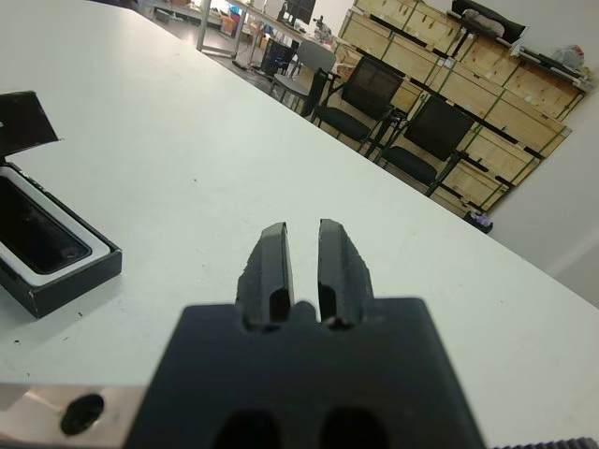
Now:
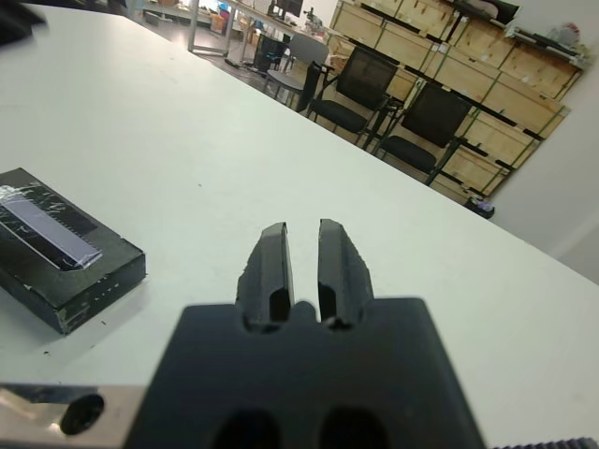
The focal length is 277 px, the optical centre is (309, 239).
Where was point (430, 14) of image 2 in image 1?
[438, 29]
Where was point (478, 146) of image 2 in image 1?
[479, 161]
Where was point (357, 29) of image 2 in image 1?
[365, 40]
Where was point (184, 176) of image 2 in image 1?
[180, 170]
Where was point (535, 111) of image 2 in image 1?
[537, 130]
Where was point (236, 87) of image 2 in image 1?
[242, 87]
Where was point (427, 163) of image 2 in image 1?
[427, 175]
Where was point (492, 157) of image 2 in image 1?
[492, 173]
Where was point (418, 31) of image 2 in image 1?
[425, 45]
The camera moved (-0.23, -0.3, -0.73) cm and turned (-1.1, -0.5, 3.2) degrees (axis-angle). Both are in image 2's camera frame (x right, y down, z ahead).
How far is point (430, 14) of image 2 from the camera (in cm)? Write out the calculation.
Match in image 1: (438, 29)
Lens distortion: small
Corrected for the turn = (438, 29) rotated by (1.1, 0.5, -3.2) degrees = (431, 13)
Disparity in x = 431 − 430 = 1 px, too small to triangulate
Depth ≈ 255.9 cm
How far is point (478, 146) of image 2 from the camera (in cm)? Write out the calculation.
Match in image 1: (479, 161)
Lens distortion: small
Corrected for the turn = (479, 161) rotated by (1.1, 0.5, -3.2) degrees = (479, 145)
Disparity in x = 479 − 478 = 1 px, too small to triangulate
Depth ≈ 255.5 cm
